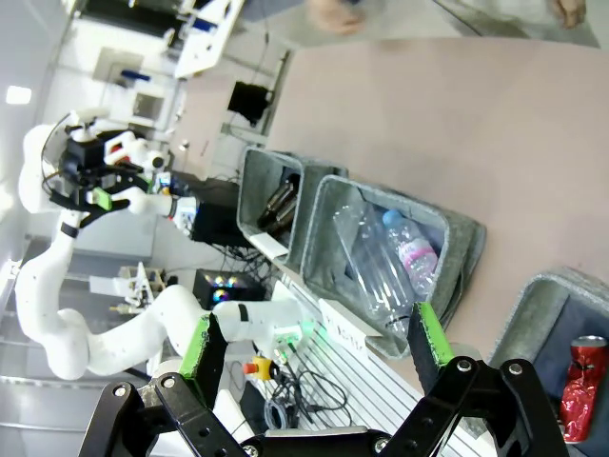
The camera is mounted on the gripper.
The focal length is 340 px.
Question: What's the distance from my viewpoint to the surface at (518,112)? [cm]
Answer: about 42.3 cm

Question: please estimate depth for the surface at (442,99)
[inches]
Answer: about 21.2 in

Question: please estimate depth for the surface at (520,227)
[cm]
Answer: about 41.6 cm

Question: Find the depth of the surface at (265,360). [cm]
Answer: about 108.8 cm

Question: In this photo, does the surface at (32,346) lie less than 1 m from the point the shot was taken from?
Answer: no

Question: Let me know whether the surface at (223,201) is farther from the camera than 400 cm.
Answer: no

